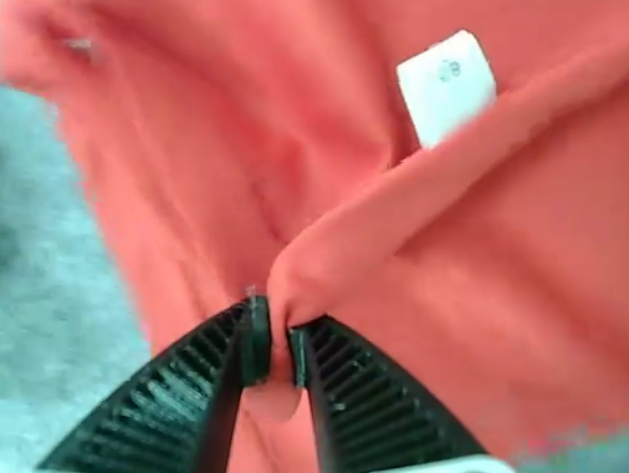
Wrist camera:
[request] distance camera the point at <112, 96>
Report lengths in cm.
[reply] 13.4 cm
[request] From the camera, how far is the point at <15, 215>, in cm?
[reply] 15.1 cm
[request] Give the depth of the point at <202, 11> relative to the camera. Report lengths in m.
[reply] 0.128 m
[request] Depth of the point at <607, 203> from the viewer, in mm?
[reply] 142 mm
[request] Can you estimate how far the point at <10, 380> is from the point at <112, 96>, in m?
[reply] 0.091 m
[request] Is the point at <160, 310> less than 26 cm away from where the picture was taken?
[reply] yes
